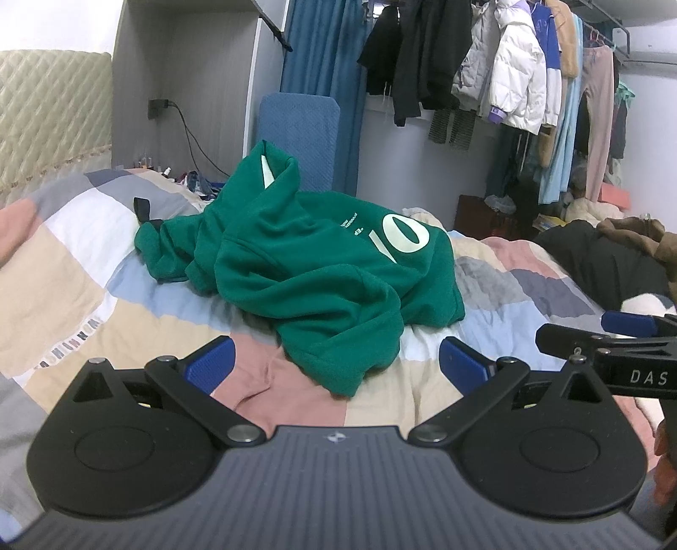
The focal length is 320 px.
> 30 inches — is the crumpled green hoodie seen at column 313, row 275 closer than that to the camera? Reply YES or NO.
YES
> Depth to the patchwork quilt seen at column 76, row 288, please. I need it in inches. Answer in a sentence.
The camera is separated from the patchwork quilt seen at column 76, row 288 by 16.5 inches.
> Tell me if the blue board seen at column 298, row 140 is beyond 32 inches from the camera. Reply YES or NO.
YES
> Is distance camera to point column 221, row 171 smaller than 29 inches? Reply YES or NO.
NO
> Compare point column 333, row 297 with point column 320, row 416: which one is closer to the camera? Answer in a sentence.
For point column 333, row 297 versus point column 320, row 416, closer to the camera is point column 320, row 416.
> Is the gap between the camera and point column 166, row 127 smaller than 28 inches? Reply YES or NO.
NO
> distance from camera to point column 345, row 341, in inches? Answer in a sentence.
The range from the camera to point column 345, row 341 is 16.2 inches.
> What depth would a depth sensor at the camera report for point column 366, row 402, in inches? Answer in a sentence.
The camera's distance to point column 366, row 402 comes out to 14.4 inches.
